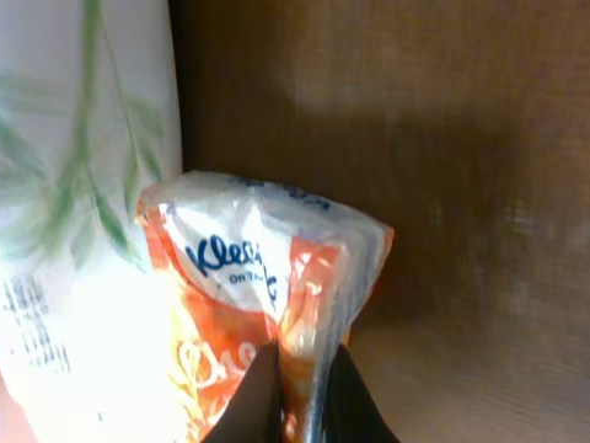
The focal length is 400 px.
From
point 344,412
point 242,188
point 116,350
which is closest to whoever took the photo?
point 344,412

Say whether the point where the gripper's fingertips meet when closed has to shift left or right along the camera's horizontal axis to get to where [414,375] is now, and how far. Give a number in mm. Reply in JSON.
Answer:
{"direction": "right", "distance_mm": 27}

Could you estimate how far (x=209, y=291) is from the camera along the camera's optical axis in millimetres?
86

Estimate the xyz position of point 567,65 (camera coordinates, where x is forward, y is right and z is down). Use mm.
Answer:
(61, 43, -24)

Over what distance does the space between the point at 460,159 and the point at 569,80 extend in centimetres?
2.0

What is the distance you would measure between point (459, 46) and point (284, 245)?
46 mm

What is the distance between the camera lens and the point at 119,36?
0.08 m

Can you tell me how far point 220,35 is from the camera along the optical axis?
9.1 centimetres

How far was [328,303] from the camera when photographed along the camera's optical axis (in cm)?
7.1

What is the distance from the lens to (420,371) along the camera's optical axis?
9.2 cm

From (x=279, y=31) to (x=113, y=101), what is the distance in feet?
0.12

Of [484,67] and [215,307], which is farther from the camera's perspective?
[215,307]

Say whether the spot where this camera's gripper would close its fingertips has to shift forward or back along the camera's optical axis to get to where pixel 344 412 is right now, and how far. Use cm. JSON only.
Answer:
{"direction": "back", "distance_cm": 3.2}

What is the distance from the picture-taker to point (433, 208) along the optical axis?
0.08 m

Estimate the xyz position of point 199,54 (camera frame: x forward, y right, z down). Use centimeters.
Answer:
(9.5, -2.3, -4.0)

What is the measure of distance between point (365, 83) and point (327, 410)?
6.2cm

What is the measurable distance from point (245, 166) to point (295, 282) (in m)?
0.04

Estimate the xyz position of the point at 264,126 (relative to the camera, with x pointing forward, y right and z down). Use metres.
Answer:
(0.092, -0.007, -0.022)

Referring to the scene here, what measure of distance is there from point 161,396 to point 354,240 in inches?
3.33

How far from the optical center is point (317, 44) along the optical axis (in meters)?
0.08

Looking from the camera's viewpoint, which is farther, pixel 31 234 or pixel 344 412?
pixel 31 234

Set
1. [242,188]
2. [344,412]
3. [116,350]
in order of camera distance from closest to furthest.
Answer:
[344,412], [242,188], [116,350]

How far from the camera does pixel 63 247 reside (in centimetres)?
9.1

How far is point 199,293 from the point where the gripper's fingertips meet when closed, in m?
0.03

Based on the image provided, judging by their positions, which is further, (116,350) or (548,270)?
(116,350)

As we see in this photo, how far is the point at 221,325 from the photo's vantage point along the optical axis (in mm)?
88

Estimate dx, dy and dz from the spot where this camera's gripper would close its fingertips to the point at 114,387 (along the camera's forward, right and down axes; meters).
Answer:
(0.019, -0.053, 0.013)
